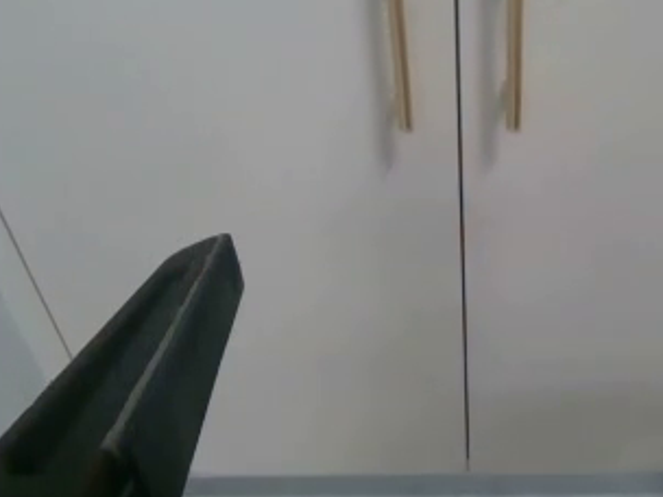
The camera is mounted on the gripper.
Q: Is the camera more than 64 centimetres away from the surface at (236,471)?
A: yes
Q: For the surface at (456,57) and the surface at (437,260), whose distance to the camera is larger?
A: surface at (437,260)
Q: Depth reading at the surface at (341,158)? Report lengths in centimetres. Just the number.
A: 58.8
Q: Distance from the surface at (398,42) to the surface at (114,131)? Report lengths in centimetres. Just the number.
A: 24.6
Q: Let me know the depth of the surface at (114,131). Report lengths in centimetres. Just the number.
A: 60.6
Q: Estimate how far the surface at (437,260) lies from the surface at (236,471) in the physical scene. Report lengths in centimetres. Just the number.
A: 40.0
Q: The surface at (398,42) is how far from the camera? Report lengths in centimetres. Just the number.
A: 49.9
